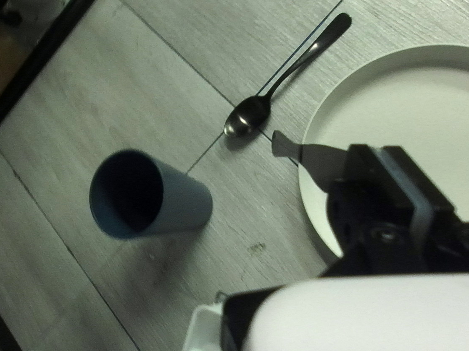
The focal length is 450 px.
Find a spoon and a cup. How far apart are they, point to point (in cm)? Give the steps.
Spoon: pixel (248, 116), depth ≈ 55.2 cm
Cup: pixel (150, 201), depth ≈ 57.0 cm
Gap in the image plane ≈ 16.0 cm
Depth gap = 57.0 - 55.2 = 1.8 cm
Distance = √(gap in the image plane² + depth gap²) = √(16.0² + 1.8²) = 16.1 cm
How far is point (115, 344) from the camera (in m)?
0.608
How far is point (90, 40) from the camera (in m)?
0.688
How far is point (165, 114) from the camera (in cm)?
61.6
